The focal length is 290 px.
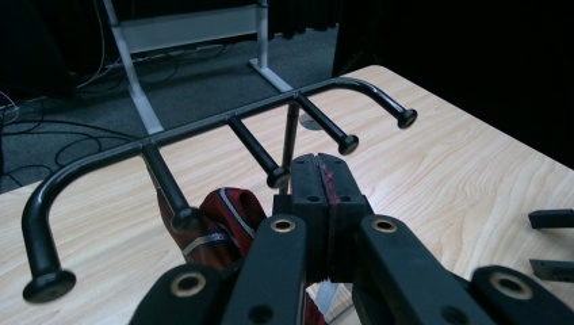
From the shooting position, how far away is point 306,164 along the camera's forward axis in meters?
0.111

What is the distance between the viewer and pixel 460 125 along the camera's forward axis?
486 millimetres

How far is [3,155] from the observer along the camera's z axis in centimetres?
123.1

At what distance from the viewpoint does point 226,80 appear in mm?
1725

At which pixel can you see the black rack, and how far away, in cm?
[203, 125], 15.2 cm

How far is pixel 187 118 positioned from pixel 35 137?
663 millimetres

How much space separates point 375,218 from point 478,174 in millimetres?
414

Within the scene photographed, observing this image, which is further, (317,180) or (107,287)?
(107,287)

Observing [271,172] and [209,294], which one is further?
[271,172]

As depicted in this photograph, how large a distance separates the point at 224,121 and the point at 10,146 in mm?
1612

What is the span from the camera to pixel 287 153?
20.9 cm

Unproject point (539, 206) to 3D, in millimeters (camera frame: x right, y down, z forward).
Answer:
(323, 56, 374)

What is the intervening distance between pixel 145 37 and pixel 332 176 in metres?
1.613

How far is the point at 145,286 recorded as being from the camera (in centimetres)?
27.6

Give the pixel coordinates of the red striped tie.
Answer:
(221, 224)

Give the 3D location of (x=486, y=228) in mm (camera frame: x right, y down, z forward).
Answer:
(236, 77, 345)

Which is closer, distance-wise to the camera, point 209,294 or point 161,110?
point 209,294

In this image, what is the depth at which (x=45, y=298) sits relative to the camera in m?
0.094

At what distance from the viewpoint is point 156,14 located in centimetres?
137.4
